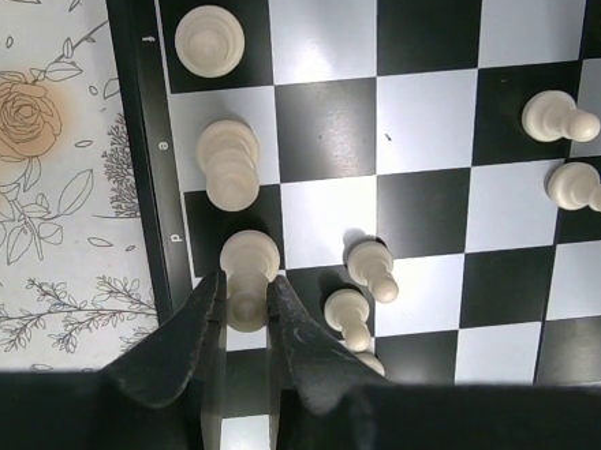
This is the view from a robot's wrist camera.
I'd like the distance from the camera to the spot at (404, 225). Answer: About 18.6 cm.
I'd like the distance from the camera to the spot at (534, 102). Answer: About 17.1 cm.
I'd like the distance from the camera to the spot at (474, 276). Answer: About 19.7 cm.
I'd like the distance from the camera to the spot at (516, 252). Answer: About 19.6 cm.
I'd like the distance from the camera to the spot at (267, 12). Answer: About 15.4 cm.
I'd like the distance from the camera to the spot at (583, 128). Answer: About 15.7 cm.
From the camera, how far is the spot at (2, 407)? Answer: About 3.1 cm.
